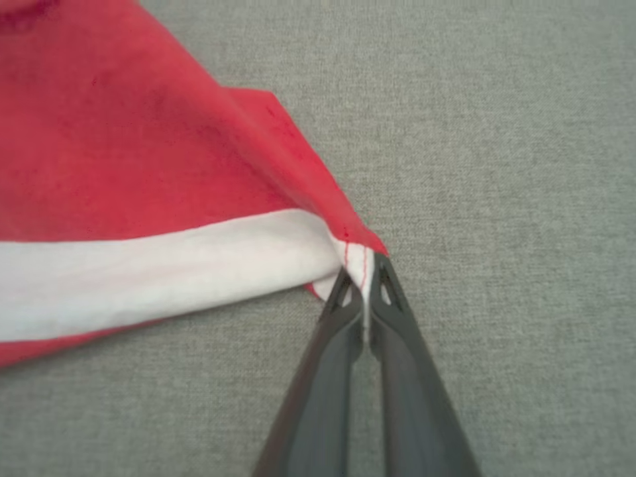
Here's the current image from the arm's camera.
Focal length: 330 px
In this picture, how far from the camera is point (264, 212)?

About 11.8cm

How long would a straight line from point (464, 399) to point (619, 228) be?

About 8.1cm

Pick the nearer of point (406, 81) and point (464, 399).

Point (464, 399)

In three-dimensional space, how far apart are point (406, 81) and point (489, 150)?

About 4.8cm

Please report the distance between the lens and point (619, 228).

About 10.1cm

